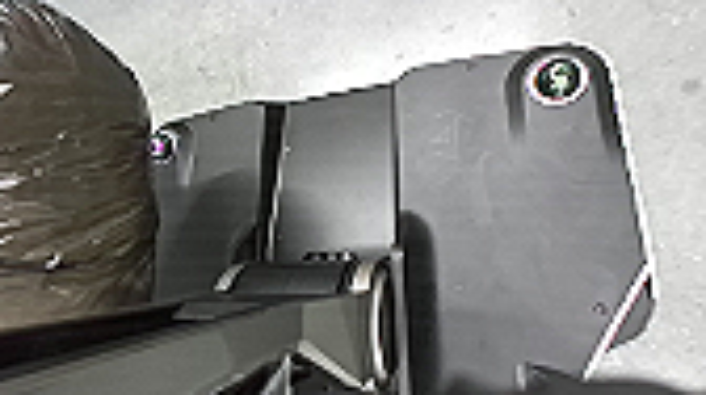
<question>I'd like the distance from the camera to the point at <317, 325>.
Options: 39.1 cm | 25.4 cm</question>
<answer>25.4 cm</answer>
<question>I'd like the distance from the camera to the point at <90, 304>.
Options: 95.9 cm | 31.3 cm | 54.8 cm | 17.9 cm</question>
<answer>31.3 cm</answer>
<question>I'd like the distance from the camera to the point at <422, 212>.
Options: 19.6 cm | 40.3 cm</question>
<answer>40.3 cm</answer>
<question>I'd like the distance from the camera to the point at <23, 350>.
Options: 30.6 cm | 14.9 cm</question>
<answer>14.9 cm</answer>
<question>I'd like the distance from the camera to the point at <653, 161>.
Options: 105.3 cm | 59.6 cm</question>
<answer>59.6 cm</answer>
